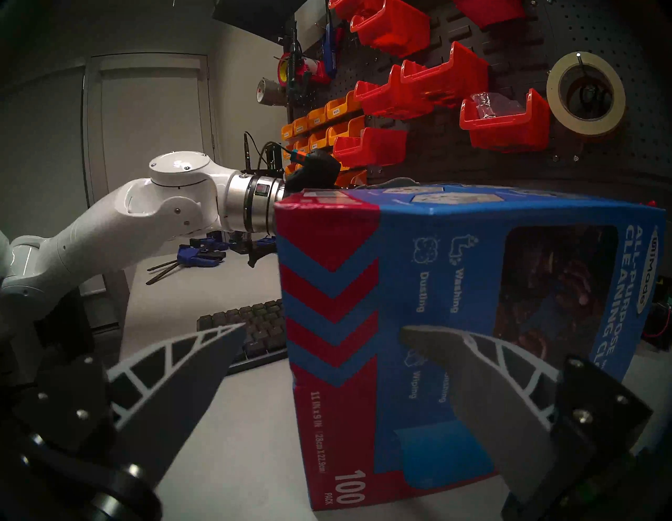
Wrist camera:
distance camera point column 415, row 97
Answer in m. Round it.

roughly 0.42 meters

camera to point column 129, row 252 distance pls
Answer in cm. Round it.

roughly 30 centimeters

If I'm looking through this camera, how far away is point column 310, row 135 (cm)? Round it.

roughly 85 centimeters

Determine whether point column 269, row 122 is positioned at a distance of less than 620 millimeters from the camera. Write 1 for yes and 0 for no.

0

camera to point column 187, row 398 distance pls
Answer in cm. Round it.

roughly 7 centimeters

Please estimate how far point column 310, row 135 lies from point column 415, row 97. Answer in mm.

roughly 497 millimeters

